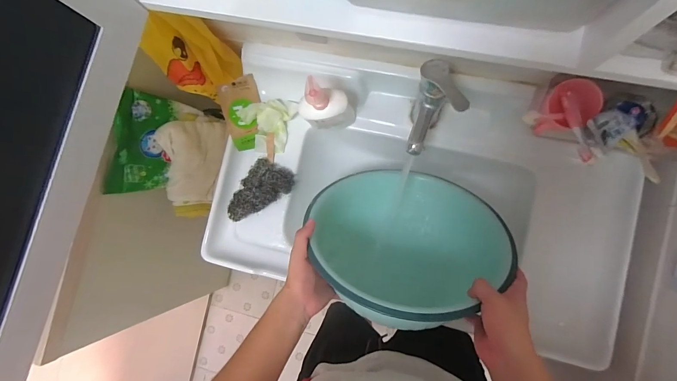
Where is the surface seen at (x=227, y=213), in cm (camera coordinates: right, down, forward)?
(-23.9, 5.0, 70.1)

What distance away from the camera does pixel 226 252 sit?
0.699m

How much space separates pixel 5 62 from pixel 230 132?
41.5 cm

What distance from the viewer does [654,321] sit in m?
0.528

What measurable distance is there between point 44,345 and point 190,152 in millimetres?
536

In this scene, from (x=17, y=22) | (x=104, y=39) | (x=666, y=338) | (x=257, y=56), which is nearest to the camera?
(x=17, y=22)

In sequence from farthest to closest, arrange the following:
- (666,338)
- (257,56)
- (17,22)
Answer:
(257,56), (666,338), (17,22)

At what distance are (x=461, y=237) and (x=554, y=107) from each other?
283 millimetres

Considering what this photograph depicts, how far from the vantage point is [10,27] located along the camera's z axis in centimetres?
29.7

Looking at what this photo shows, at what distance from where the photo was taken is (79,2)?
0.333m

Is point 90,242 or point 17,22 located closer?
point 17,22

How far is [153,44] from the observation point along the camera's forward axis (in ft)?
2.073

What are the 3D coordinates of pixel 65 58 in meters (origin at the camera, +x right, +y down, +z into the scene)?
(-0.307, -0.148, 0.365)

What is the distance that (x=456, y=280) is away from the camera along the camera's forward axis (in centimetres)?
56.0

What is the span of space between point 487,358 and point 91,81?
572 mm

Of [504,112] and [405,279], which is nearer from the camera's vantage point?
[405,279]

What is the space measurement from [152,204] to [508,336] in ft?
2.814

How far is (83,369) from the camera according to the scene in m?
1.572

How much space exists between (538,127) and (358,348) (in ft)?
1.775

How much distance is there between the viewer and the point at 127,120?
794 millimetres

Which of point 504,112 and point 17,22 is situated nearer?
point 17,22

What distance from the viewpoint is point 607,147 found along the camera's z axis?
17.64 inches

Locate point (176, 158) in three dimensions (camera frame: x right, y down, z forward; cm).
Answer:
(-44.0, -8.6, 88.2)
